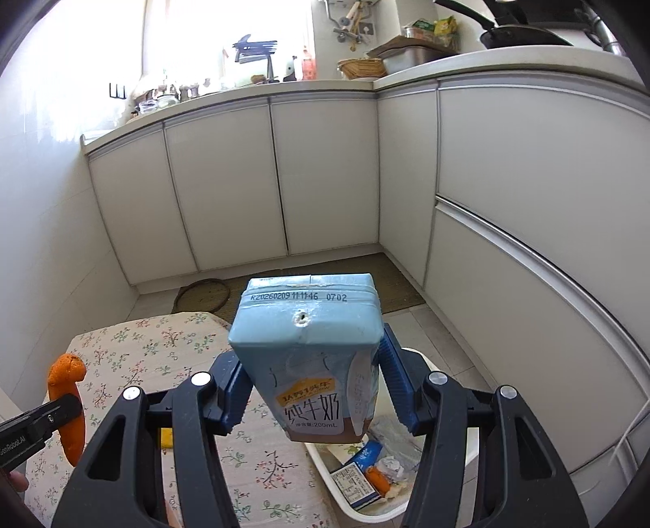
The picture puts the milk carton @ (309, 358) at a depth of 8 cm.
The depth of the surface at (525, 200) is 33 cm.
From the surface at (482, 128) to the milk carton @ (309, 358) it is 56 cm.
